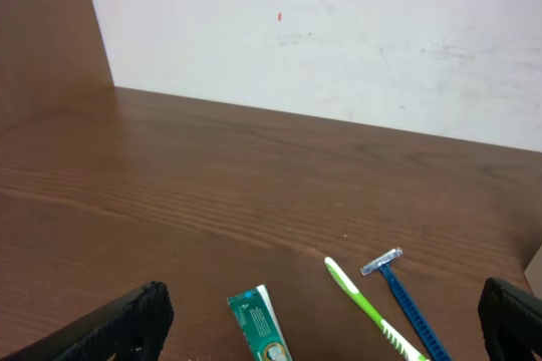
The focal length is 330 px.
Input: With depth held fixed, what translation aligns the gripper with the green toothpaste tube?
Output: 5.3 centimeters left / 13.5 centimeters down
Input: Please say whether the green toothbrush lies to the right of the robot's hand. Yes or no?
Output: Yes
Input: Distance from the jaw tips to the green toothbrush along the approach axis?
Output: Roughly 9.4 centimeters
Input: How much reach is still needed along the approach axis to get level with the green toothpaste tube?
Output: Roughly 12.1 centimeters
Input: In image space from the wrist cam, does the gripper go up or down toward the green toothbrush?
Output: Down
